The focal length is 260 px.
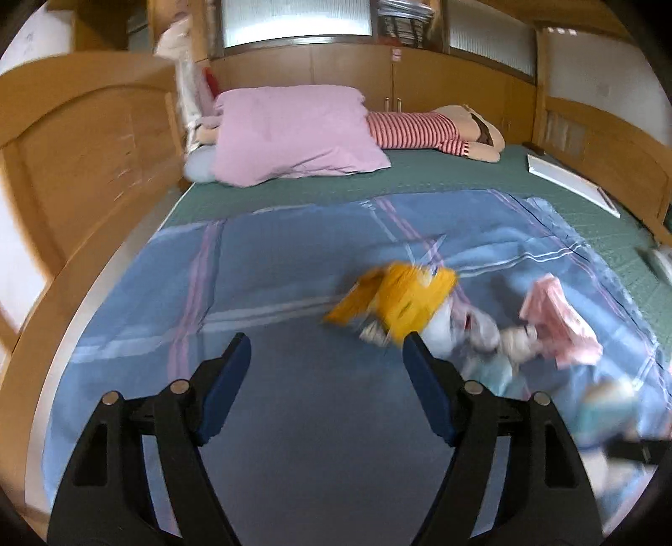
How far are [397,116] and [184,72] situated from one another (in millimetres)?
799

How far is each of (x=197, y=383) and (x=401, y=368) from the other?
0.682 feet

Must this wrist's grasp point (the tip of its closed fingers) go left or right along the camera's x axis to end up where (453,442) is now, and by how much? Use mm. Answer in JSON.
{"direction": "right", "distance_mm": 39}

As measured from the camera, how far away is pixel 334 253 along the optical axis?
381 millimetres

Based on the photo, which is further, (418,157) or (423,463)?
(418,157)

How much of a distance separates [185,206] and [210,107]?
48.4 centimetres

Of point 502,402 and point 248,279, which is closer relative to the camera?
point 502,402

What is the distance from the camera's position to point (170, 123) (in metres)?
0.604

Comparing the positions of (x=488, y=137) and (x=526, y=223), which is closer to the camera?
(x=526, y=223)

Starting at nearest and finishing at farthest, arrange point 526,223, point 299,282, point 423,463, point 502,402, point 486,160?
point 502,402 → point 423,463 → point 299,282 → point 526,223 → point 486,160

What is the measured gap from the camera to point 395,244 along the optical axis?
39.1 cm

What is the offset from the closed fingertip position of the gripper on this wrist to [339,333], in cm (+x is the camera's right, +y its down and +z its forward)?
(1.5, 3.4, 14.3)

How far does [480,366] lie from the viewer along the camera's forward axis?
0.190 m

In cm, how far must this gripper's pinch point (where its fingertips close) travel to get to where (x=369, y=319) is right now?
9.0

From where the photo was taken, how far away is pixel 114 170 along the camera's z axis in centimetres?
37.5

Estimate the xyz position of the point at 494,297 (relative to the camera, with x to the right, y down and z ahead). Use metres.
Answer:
(0.228, 0.037, 0.292)

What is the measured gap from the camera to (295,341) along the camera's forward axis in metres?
0.268

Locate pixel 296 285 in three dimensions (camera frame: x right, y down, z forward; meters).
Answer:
(-0.037, 0.020, 0.331)

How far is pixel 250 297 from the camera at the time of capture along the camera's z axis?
0.320 meters

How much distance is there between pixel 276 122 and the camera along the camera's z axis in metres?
0.639

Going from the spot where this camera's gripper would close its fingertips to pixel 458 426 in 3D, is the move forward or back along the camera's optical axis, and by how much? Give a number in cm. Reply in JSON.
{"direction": "back", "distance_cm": 7.1}

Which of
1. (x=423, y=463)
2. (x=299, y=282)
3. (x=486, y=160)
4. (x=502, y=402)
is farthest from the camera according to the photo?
(x=486, y=160)

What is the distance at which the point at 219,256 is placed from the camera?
396mm

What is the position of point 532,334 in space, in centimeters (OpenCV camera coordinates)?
(21.4, 6.6, 19.6)

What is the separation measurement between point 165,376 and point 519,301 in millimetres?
455

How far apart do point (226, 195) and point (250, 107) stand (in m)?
0.296

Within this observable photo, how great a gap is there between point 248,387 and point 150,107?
0.727 metres
